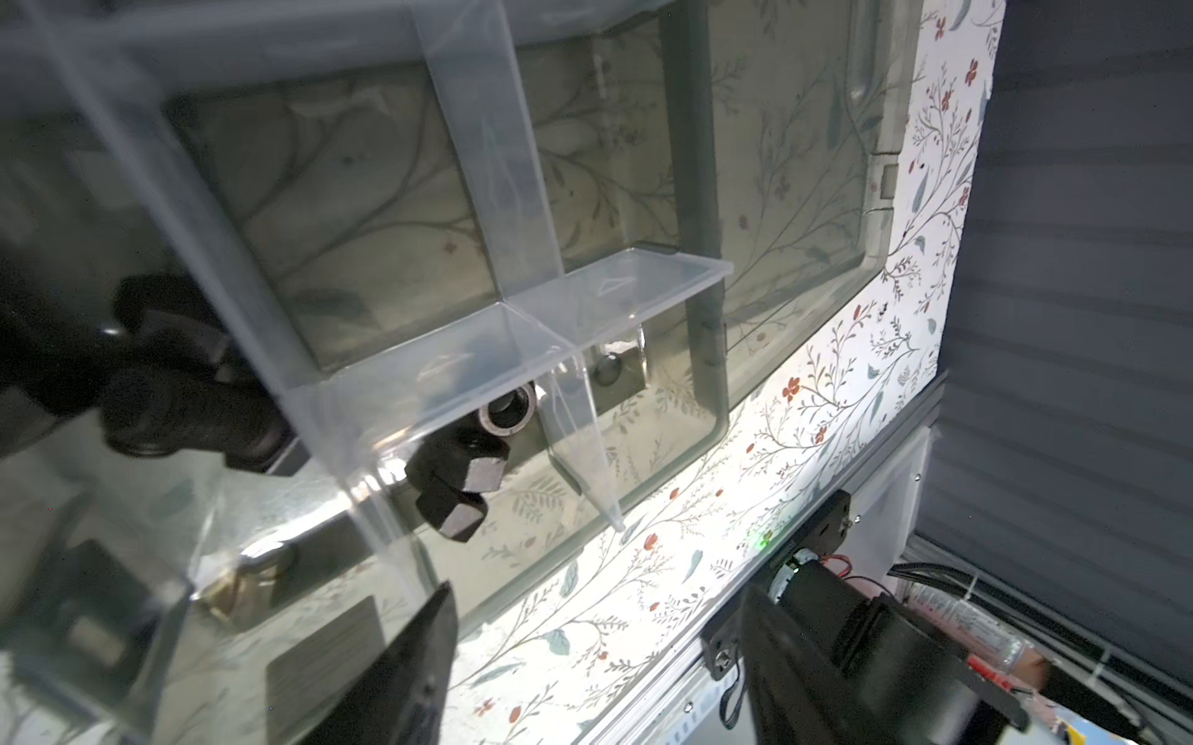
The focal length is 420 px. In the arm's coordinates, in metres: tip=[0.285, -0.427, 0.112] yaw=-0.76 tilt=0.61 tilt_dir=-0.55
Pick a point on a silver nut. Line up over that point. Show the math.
Silver nut: pixel (511, 411)
Where the gripper would land: (483, 470)
Gap right in the picture ≈ 0.017 m
Gap up in the picture ≈ 0.011 m
Picture right, in the arm's axes = (cos(yaw), sin(yaw)) = (cos(-0.76), sin(-0.76)) = (0.725, -0.689)
Picture up, in the arm's axes = (-sin(yaw), cos(yaw)) = (0.689, 0.725)
Move = gap right × picture right + gap up × picture up = 0.017 × (0.725, -0.689) + 0.011 × (0.689, 0.725) = (0.020, -0.004) m
Target = tip + move = (0.285, -0.427) + (0.020, -0.004) = (0.305, -0.431) m
Length of the move = √(0.020² + (-0.004)²) = 0.02040 m
Lined up before moving (within 0.02 m)? 0.02040 ≥ 0.02, so no
